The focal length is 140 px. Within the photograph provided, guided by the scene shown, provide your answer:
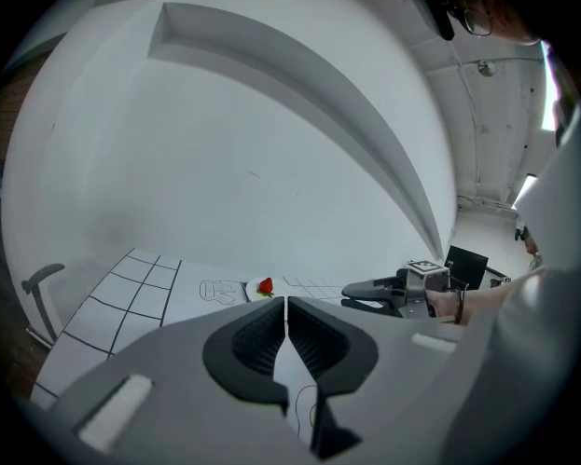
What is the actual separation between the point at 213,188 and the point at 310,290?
0.40 m

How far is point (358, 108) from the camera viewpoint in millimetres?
388

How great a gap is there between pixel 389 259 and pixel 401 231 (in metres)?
0.23

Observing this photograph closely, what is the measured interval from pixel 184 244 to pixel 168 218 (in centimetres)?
9.0

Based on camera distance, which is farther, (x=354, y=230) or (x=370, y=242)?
(x=370, y=242)

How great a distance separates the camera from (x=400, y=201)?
805 mm

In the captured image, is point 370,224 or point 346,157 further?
point 370,224

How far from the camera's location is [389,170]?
667 mm

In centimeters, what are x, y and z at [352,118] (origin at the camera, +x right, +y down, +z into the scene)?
(25.5, -46.3, 45.2)

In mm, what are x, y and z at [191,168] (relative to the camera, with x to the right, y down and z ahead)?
(-273, -178, 321)

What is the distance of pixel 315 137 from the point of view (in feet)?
1.47

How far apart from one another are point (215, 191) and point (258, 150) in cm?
17.7

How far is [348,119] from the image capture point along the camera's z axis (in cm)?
46.5

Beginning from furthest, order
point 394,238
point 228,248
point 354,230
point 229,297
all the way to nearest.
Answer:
point 394,238
point 354,230
point 228,248
point 229,297

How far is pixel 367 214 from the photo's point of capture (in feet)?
2.21

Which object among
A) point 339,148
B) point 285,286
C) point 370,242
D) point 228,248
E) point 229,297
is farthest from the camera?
point 370,242

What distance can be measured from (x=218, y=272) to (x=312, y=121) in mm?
564

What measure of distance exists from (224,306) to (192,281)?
0.278 feet

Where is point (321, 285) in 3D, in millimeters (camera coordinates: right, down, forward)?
(104, 180, 452)

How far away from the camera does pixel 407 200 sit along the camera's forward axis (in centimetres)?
84.9

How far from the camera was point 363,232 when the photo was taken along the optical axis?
2.268 feet

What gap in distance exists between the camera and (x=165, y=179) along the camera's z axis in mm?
296

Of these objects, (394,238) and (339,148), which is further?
(394,238)
